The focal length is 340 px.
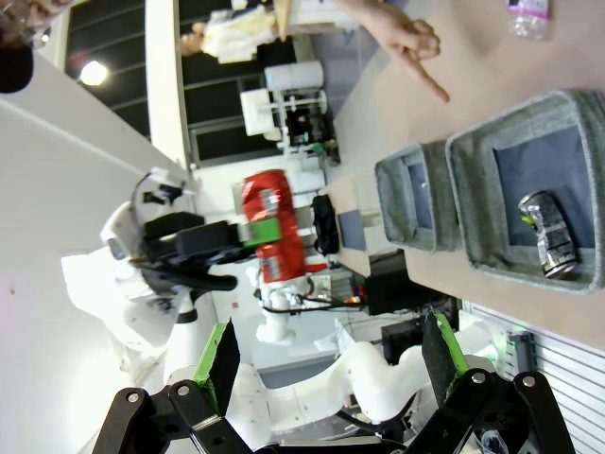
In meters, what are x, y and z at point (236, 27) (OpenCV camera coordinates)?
(-0.611, -2.001, 2.909)

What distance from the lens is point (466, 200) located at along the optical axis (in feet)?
1.721

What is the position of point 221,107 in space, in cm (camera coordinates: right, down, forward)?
(-135.7, -221.4, 565.0)

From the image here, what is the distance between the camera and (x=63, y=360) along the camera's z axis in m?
1.667

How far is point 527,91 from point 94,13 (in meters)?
7.946

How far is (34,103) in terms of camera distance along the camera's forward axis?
172.0 cm

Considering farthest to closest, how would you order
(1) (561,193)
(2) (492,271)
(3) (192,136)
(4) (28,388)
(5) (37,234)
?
1. (3) (192,136)
2. (5) (37,234)
3. (4) (28,388)
4. (2) (492,271)
5. (1) (561,193)

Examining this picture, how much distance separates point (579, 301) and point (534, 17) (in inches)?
14.72

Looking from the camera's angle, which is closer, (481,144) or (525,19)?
(525,19)

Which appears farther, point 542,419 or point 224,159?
point 224,159

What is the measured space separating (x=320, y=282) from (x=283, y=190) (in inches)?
75.84

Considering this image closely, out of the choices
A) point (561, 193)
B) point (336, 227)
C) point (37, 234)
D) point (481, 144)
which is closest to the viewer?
point (561, 193)

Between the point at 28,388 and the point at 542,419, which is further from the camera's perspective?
the point at 28,388

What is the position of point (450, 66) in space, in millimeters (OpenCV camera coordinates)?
(287, -322, 567)

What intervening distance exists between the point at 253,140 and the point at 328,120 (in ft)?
5.018

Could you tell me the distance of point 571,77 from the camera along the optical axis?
0.984 feet

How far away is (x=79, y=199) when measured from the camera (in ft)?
7.469

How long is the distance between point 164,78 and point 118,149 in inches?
118.14

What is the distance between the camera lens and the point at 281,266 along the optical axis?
36.2cm

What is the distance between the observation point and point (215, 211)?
5.700 metres

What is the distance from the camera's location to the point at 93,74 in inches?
151.47

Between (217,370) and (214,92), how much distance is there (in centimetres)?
626.1

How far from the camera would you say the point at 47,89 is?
1.876 meters
